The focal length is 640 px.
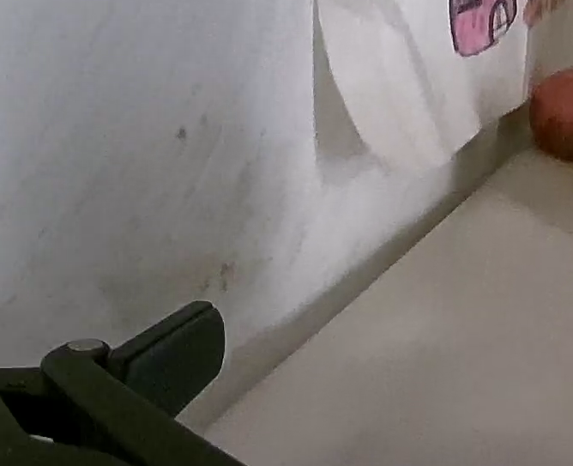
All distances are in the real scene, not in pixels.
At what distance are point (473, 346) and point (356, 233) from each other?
71 millimetres

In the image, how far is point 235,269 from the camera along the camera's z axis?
21.5cm

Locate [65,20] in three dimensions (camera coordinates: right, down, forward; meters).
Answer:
(-0.054, -0.047, 0.139)

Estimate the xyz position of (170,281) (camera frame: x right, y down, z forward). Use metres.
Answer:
(-0.035, 0.015, 0.192)

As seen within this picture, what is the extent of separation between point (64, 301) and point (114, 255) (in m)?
0.02

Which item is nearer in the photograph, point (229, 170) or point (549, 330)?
point (229, 170)

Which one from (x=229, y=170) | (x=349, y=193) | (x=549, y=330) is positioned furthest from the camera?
(x=349, y=193)

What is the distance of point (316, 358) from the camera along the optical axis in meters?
0.23

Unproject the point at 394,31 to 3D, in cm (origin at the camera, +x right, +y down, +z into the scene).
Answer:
(4.1, -8.0, 24.4)

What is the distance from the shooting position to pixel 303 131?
224mm

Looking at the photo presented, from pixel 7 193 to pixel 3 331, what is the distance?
3.4cm

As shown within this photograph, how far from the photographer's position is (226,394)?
8.57 inches

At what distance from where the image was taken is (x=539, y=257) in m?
0.28

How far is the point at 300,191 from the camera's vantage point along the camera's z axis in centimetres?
23.3

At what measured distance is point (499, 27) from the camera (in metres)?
0.32

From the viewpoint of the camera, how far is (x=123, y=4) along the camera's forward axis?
15.1 cm

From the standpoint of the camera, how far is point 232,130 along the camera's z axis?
197 mm

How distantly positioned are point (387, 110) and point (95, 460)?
189 mm

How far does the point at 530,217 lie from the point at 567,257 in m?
0.04

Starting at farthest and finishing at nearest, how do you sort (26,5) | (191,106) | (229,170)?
(229,170), (191,106), (26,5)

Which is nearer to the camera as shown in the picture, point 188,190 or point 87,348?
point 87,348

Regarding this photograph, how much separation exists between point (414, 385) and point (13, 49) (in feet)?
0.53
